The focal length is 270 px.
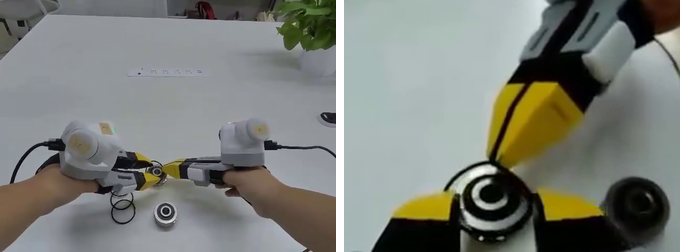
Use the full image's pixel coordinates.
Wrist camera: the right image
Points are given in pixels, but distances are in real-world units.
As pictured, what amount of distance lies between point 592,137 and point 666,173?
0.216 ft

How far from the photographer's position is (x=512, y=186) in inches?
5.43

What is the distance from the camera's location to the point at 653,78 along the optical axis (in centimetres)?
25.7

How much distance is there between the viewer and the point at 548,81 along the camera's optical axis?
13.6cm

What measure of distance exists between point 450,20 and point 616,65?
0.965ft

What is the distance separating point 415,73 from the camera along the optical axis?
0.833ft

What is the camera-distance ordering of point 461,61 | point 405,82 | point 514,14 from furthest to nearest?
point 514,14 > point 461,61 > point 405,82

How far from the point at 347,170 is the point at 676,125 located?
268mm

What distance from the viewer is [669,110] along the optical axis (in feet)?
0.719

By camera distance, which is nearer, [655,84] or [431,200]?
[431,200]

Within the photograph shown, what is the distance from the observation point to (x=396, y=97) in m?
0.225

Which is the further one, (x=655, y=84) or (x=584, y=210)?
(x=655, y=84)

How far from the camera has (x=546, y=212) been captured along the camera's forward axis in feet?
0.320

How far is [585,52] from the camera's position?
0.127 metres

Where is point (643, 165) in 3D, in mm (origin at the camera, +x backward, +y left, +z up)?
(-177, -95, -33)

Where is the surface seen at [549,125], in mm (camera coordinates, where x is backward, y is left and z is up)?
(-134, -19, 0)

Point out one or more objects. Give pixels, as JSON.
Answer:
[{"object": "thin black rubber ring", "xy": [458, 180]}]

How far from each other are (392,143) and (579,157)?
0.450ft
